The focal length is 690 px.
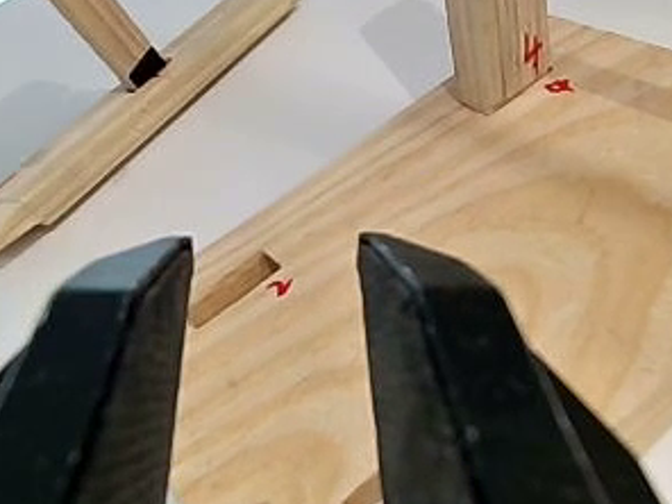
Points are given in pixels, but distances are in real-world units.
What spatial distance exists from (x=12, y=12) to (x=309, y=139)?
1.124 ft

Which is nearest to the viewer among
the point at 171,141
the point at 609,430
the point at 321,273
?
the point at 609,430

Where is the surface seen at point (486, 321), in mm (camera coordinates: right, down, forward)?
(16, 7, 75)

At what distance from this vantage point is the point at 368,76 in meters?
0.344

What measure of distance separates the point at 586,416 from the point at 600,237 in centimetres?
15.6

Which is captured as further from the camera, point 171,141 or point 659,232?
point 171,141

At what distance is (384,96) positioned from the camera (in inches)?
13.00

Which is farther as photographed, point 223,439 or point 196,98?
point 196,98

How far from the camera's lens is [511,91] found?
0.265 m

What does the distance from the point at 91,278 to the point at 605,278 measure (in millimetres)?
162

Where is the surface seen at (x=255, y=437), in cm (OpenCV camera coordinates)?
(-2.2, 5.1, 19.1)

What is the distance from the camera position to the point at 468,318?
0.075 metres

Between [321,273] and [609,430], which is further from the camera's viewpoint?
[321,273]

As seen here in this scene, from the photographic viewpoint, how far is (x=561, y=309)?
20.0cm

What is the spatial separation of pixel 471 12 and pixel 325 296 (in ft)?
0.380

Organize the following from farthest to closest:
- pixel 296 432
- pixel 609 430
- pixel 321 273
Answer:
1. pixel 321 273
2. pixel 296 432
3. pixel 609 430

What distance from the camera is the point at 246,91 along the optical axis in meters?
0.361

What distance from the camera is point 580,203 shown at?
0.740 feet

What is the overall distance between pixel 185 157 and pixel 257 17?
107mm

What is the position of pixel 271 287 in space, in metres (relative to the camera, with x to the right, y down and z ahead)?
(-0.022, 0.012, 0.227)

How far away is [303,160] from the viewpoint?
0.311 meters

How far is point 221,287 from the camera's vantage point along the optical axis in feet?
0.762

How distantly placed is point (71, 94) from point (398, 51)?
0.200 meters
